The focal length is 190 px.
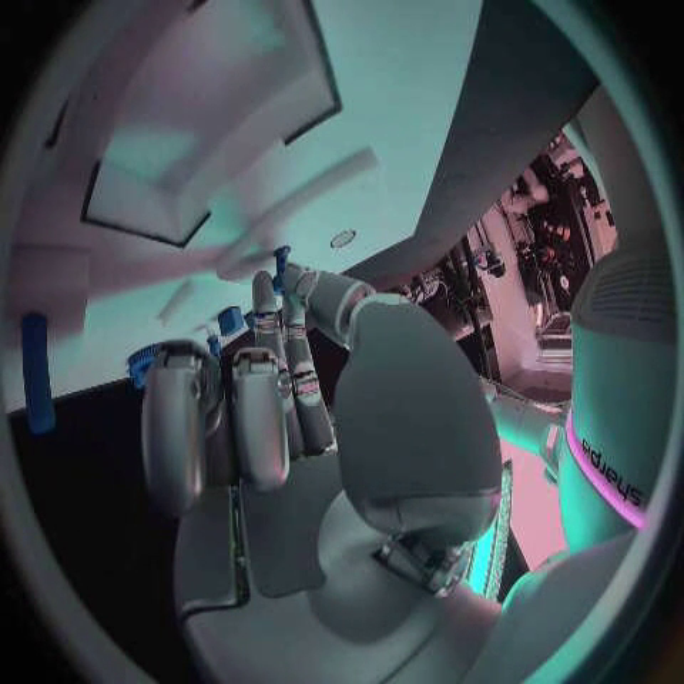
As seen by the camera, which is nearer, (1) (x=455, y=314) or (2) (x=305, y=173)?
(2) (x=305, y=173)

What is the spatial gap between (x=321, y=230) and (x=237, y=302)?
9.7cm

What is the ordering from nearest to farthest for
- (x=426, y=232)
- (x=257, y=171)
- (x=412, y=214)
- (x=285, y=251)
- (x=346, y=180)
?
(x=257, y=171)
(x=346, y=180)
(x=285, y=251)
(x=412, y=214)
(x=426, y=232)

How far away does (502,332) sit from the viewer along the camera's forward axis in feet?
7.309

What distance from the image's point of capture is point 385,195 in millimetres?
120

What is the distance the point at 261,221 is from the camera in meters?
0.092

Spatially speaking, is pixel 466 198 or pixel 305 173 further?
pixel 466 198

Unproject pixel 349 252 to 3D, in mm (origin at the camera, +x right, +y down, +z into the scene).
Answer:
(13, -72, 188)

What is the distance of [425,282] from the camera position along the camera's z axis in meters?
1.244

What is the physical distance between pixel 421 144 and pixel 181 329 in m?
0.232

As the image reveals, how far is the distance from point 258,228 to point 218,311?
97 mm

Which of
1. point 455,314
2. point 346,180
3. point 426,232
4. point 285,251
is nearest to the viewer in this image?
point 346,180

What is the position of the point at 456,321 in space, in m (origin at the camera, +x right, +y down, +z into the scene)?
(0.946, -0.127, 1.352)

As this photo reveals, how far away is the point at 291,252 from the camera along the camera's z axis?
0.432ft

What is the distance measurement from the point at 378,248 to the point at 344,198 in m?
0.127

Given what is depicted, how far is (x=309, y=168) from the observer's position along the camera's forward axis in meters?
0.076

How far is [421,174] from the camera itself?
0.359 ft

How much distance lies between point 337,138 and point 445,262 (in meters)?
0.669

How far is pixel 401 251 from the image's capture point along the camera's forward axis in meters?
0.286

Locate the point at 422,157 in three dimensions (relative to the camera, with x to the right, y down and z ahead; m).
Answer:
(0.054, -0.093, 0.093)

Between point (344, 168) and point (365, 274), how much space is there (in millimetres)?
245

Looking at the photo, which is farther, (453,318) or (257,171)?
(453,318)

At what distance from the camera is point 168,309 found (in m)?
0.115
